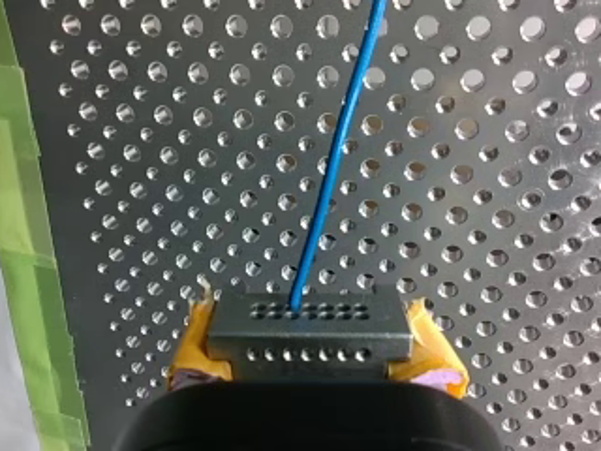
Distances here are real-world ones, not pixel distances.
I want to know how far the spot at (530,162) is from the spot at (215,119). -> 14.2 cm.
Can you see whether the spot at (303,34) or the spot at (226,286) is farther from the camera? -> The spot at (226,286).
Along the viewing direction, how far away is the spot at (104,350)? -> 35.2 cm.
